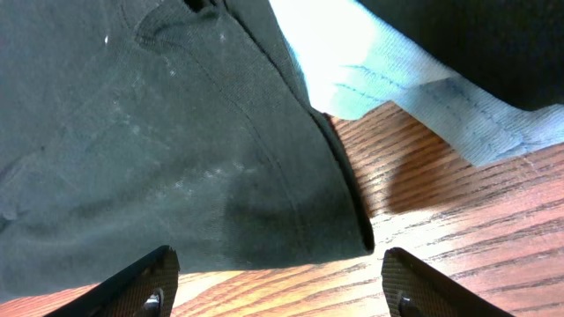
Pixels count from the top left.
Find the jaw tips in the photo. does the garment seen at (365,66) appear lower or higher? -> higher
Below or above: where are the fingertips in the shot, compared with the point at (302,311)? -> above
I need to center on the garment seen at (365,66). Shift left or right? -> right
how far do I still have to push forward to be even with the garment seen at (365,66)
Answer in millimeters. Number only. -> 15
